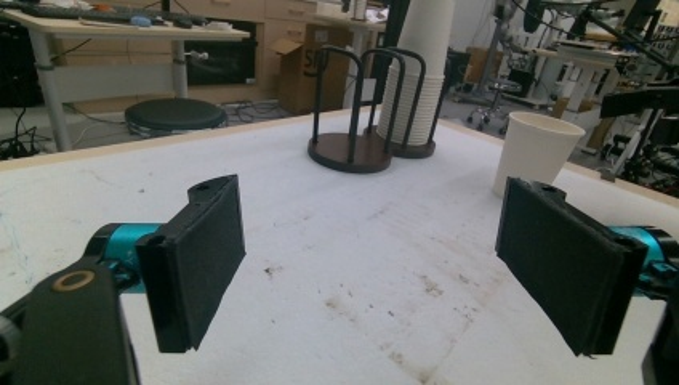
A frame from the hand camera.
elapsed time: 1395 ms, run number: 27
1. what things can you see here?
there's a paper cup, a stack of cups in a dark holder, two black gripper fingers, a cardboard box, a round dark stool and some desks.
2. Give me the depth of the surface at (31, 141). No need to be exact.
1.60m
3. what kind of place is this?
a cluttered lab or workshop
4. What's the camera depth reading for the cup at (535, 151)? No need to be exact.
0.35m
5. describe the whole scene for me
two black gripper fingers with teal parts are open over a white, smudged tabletop. a dark holder with a stack of pale cups stands toward the back, and a single cup sits on the right. behind the table there are desks, a cardboard box, a round stool and lots of equipment.
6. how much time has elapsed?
1395 ms have elapsed.
